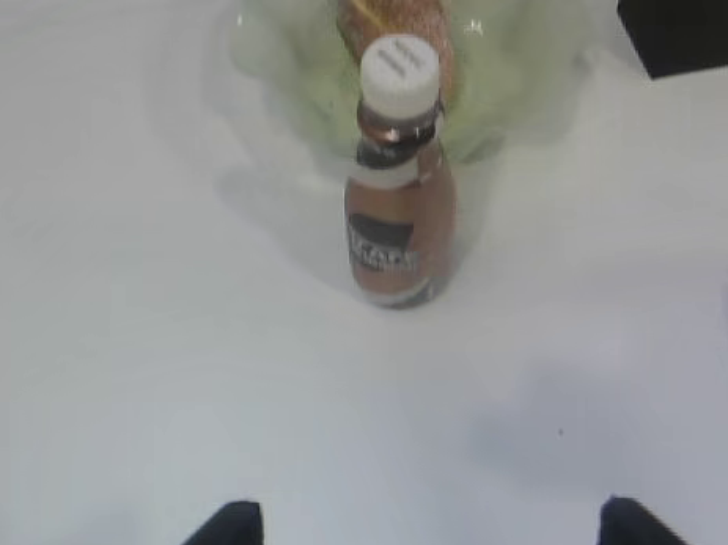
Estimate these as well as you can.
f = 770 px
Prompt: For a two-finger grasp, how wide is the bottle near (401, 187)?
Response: Just about 0.045 m.

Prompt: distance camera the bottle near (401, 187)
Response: It's 0.352 m away.

